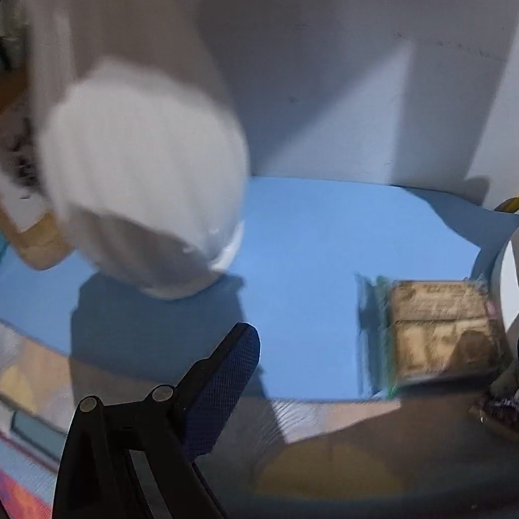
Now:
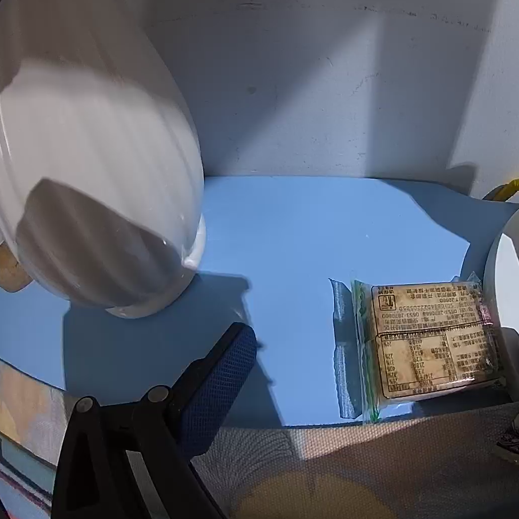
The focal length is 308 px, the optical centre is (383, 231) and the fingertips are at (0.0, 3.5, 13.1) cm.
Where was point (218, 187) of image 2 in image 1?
[257, 186]
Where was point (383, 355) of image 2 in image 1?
[402, 339]
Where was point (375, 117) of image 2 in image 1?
[403, 132]
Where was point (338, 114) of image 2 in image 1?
[370, 127]
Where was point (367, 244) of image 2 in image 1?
[389, 245]
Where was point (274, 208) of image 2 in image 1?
[306, 208]
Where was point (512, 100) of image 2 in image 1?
out of view
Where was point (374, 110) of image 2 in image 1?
[402, 125]
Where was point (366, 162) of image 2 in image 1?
[390, 171]
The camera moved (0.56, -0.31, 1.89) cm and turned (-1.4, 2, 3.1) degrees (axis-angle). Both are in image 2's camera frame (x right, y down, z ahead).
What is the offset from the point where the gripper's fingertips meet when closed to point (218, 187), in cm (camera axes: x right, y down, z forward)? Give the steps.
In image 1: (257, 186)
Lens distortion: too large to triangulate
Depth by eye ≈ 15.6 cm
Right of the camera ≈ -9.4 cm
Down from the camera ≈ -2.5 cm
From the fingertips = (right, down, depth) − fingertips = (-9.4, -2.5, 15.6) − (0.0, 3.5, 13.1) = (-9.4, -6.0, 2.5) cm
Would closing now pinch that exact spot? no
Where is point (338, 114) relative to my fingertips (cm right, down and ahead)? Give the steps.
In image 1: (370, 127)
Lens distortion: too large to triangulate
Depth by eye ≈ 14.3 cm
Right of the camera ≈ -2.2 cm
Down from the camera ≈ -5.7 cm
From the fingertips = (right, down, depth) − fingertips = (-2.2, -5.7, 14.3) − (0.0, 3.5, 13.1) = (-2.2, -9.2, 1.2) cm
Would closing now pinch that exact spot? no
